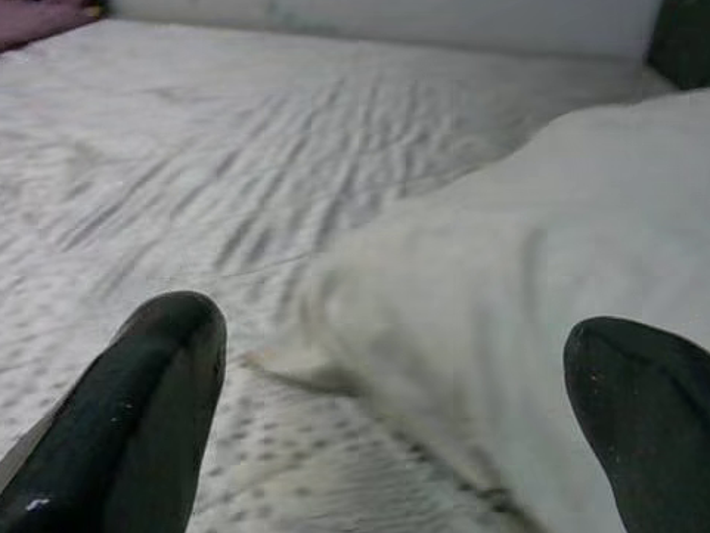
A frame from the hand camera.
**Question:** quick check: the spot at [318, 96] or the spot at [445, 490] closer to cam?
**Answer:** The spot at [445, 490].

**Question:** quick check: the spot at [270, 504] or the spot at [558, 486] closer to cam?
**Answer:** The spot at [558, 486].

**Question:** quick check: the spot at [267, 217] or the spot at [507, 251] closer to cam?
**Answer:** The spot at [507, 251].

**Question:** Tell me the distance between the camera and the spot at [390, 267]. Answer in inches. No need to be exact. Write numbers in words.
**Answer:** Fourteen inches.

**Question:** How far apart are the spot at [270, 504] and the spot at [507, 251] in real space, point to point, in inches? No need to be exact. Write numbers in words.
**Answer:** Seven inches.

